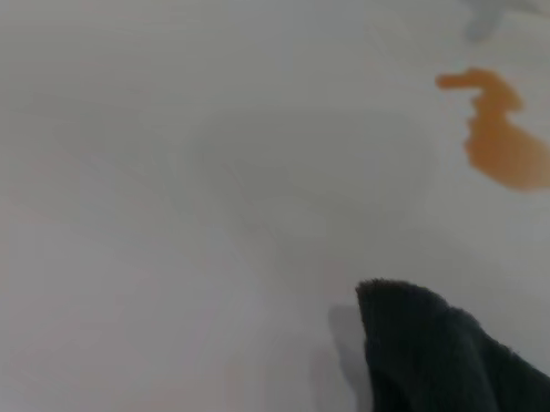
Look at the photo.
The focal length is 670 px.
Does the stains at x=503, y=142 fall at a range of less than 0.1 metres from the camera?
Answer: No.
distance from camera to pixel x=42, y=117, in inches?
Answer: About 11.5 inches.
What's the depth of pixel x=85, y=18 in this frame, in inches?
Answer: I'd estimate 12.9 inches.
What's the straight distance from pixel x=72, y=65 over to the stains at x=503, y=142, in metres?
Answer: Estimated: 0.195 metres.
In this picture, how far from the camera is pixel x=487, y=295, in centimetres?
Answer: That's 25.2 centimetres.
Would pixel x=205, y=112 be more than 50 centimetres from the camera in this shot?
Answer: No.
